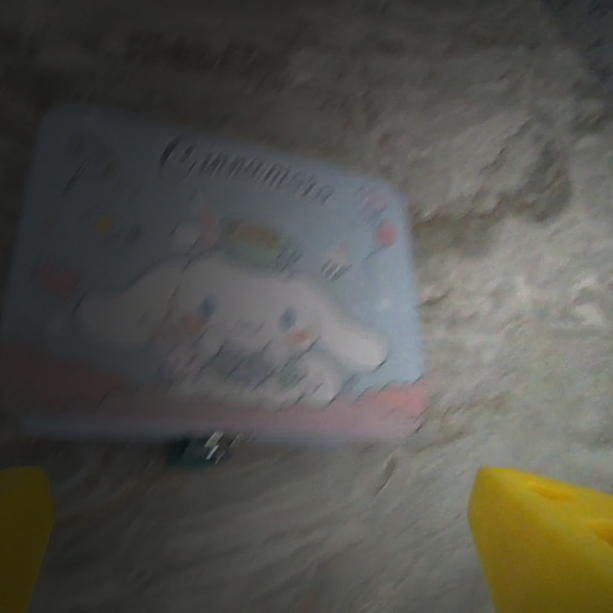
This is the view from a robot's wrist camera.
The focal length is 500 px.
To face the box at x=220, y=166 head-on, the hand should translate 15 millimeters left and 30 millimeters up.
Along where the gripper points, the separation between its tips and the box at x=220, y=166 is 156 millimeters.
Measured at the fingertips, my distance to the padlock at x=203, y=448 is 159 millimeters.
